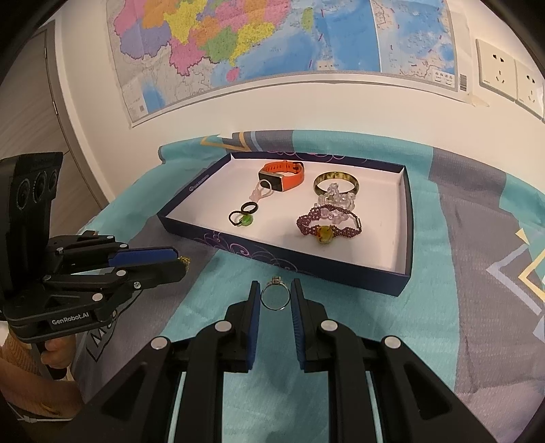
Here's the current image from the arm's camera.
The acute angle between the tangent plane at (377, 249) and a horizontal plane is 1 deg.
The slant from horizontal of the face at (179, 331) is 0 deg.
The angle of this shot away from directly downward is 50 deg.
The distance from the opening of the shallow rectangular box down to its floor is 0.029 m.
